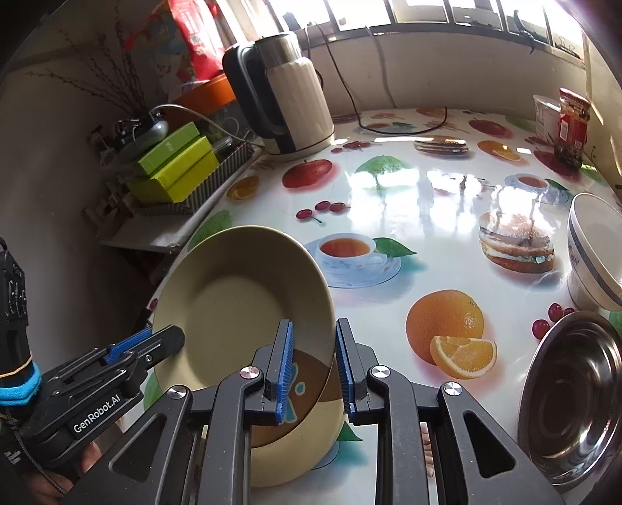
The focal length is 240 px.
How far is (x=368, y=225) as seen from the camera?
247mm

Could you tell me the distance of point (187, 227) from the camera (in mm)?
398

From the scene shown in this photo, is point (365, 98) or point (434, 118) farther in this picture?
point (365, 98)

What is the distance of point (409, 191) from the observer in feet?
0.852

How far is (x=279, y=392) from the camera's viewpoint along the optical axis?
0.233 feet

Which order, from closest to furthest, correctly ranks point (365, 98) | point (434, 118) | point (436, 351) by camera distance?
point (436, 351) < point (434, 118) < point (365, 98)

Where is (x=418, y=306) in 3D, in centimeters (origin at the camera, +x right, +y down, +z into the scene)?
(8.7, 3.4, 17.5)

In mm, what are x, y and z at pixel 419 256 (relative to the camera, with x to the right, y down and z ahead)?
(100, -6, 202)

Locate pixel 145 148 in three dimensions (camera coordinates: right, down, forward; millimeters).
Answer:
(-357, -249, 379)

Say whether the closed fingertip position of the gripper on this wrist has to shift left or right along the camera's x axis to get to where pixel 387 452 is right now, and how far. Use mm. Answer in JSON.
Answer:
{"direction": "right", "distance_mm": 18}

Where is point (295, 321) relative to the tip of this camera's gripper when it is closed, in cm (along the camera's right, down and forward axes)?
(-0.9, -0.5, 0.0)

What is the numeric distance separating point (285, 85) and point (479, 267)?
0.369 m

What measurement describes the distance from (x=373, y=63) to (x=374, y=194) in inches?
16.50

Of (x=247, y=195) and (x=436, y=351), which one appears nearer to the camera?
(x=436, y=351)

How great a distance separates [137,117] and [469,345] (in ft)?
3.254

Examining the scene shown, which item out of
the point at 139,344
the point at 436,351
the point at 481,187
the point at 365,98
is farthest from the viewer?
the point at 365,98

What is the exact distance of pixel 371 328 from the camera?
179mm

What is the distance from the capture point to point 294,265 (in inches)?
5.39

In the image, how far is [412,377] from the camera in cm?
14.4

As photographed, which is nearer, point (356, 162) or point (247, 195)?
point (356, 162)

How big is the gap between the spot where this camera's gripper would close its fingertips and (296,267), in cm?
3.6

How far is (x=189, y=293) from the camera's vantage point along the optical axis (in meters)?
0.163

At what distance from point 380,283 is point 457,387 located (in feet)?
0.460

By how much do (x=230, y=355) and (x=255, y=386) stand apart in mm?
71

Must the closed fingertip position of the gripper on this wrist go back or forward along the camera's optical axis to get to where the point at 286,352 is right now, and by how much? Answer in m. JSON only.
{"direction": "back", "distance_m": 0.037}

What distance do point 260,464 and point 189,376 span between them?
0.075m

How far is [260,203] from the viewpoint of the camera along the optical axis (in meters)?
0.343
